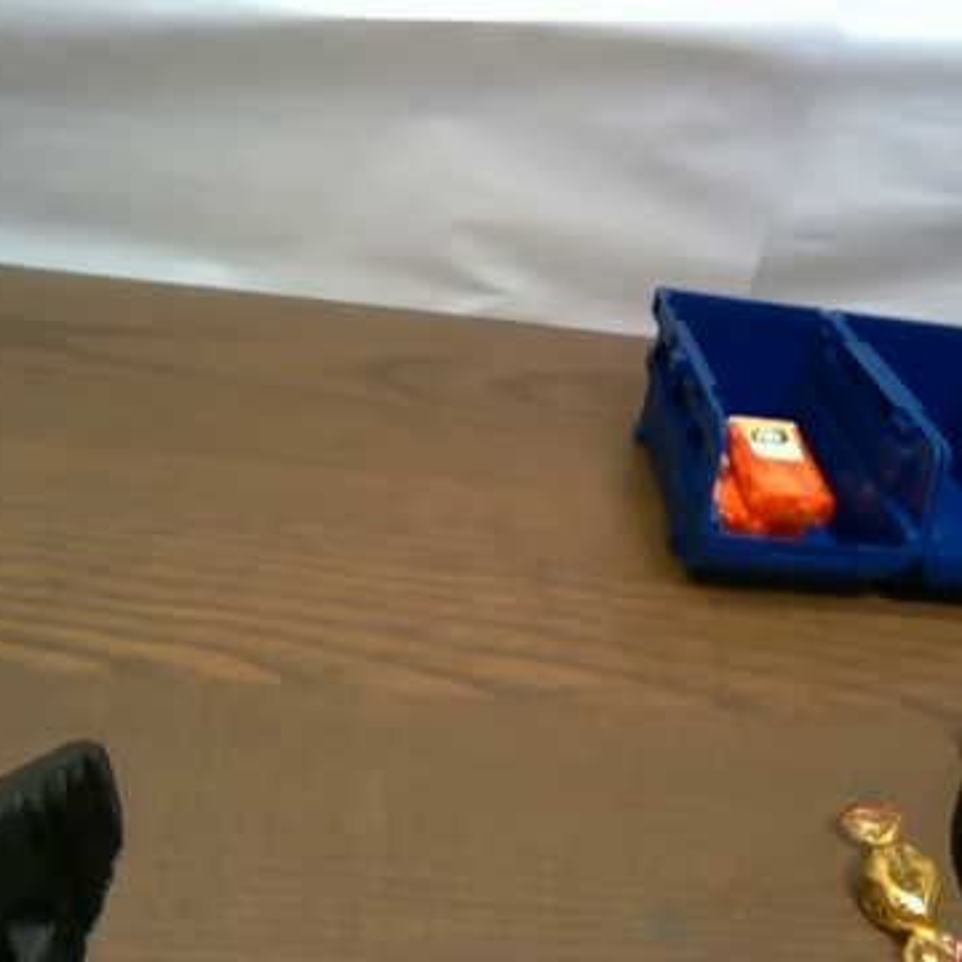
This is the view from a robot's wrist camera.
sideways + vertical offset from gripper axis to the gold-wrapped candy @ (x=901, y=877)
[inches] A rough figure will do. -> 5 in to the right, 7 in down
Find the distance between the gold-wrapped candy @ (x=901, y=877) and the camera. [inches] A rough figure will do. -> 11 in
